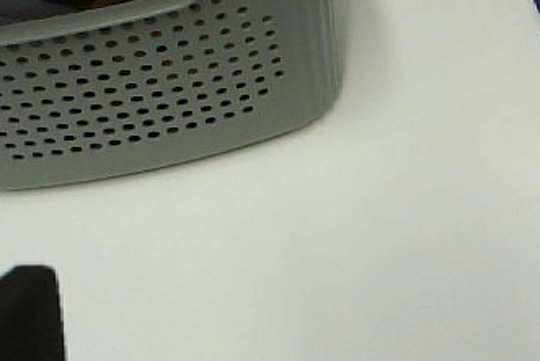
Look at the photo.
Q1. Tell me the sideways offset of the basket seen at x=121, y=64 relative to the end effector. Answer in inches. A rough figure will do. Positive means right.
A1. -3

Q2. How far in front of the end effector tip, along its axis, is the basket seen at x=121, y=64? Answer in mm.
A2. 260

